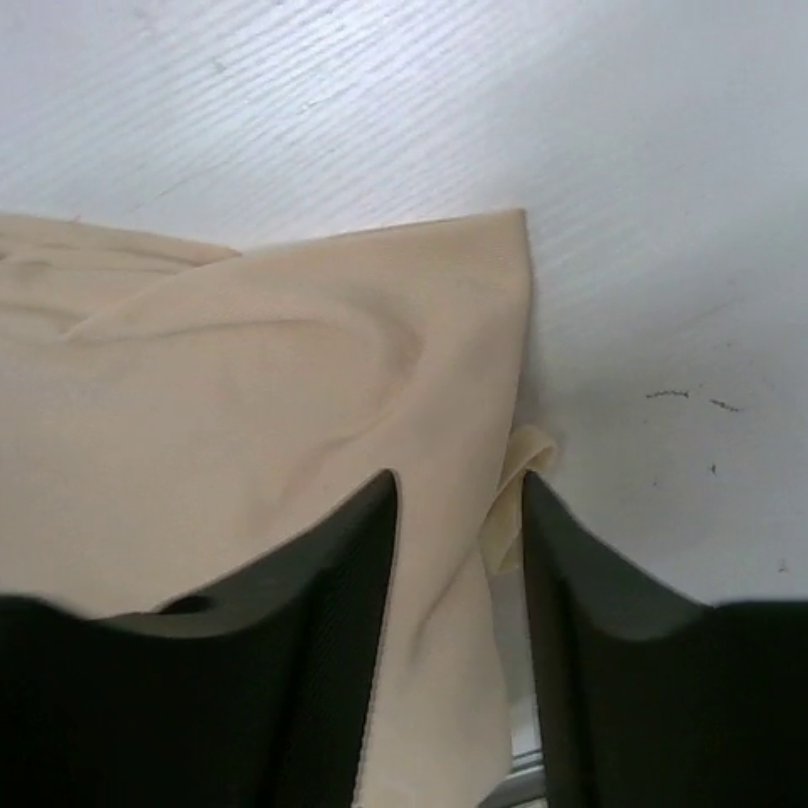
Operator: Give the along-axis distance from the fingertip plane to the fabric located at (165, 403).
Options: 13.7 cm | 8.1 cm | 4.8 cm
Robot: 8.1 cm
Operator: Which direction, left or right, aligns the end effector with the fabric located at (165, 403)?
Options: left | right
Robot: left
